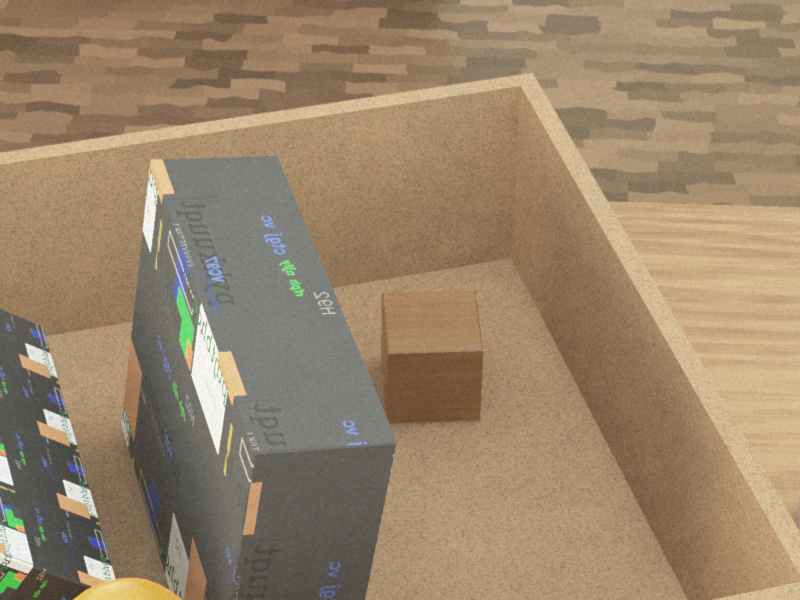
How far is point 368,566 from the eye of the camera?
105.9cm

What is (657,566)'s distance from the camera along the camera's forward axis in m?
1.192

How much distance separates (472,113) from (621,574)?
27.1 cm

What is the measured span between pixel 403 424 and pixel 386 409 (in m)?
0.013

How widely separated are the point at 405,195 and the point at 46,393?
0.274 meters

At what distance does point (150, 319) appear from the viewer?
46.20 inches

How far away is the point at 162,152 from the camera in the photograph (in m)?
1.266

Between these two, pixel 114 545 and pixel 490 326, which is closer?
pixel 114 545

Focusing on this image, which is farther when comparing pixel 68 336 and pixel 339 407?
pixel 68 336

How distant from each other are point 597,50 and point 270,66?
408mm

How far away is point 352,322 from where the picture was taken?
133.3cm

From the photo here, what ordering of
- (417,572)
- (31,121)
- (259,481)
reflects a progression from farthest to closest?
(31,121) → (417,572) → (259,481)

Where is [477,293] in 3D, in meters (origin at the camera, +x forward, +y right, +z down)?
(1.354, 0.043, -0.004)

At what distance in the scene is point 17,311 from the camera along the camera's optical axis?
51.35 inches

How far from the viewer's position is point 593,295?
1.241 meters

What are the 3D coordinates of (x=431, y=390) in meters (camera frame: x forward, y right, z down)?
(1.256, 0.016, 0.046)

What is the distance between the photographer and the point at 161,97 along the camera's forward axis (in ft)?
9.701

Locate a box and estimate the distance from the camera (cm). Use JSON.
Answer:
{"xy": [249, 394], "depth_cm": 102.8}
